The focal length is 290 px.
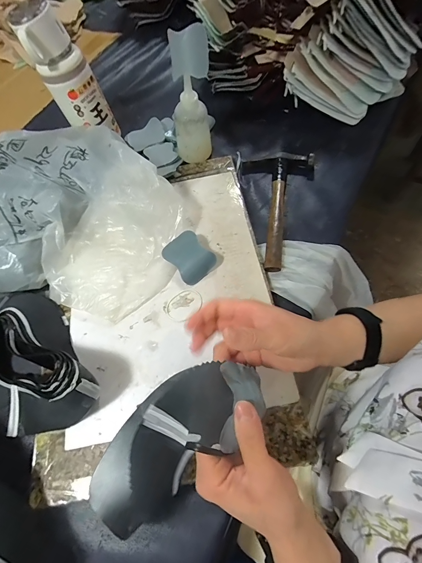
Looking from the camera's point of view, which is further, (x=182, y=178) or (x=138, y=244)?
(x=182, y=178)

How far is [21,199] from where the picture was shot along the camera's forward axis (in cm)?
44.6

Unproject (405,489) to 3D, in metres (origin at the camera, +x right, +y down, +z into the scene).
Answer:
(0.139, 0.149, 0.210)

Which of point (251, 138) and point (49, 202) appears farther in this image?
point (251, 138)

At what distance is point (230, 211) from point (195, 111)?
0.17m

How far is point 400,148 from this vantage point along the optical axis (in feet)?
3.85

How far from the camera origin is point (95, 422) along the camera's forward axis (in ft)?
1.20

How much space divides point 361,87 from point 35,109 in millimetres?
699

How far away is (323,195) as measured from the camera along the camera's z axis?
50.6 centimetres

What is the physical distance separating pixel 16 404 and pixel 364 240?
1.29m

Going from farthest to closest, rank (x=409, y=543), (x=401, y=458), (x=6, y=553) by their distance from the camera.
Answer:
(x=6, y=553)
(x=401, y=458)
(x=409, y=543)

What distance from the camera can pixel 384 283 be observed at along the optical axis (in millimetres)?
1253

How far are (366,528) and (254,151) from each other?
555 millimetres

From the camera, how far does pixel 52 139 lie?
1.619 ft

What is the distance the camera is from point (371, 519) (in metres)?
0.22

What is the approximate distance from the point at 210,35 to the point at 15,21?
0.32 metres

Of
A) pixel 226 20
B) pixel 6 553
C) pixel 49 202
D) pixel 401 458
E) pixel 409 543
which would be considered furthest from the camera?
pixel 226 20

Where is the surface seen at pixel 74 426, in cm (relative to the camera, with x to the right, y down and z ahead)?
(-17.0, 18.0, 36.6)

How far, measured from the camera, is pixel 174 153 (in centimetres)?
56.0

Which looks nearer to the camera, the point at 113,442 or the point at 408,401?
the point at 408,401

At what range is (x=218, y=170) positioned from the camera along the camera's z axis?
0.53 meters

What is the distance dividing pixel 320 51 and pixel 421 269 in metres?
1.05

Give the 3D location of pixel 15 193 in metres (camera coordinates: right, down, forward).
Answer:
(-0.301, -0.136, 0.450)
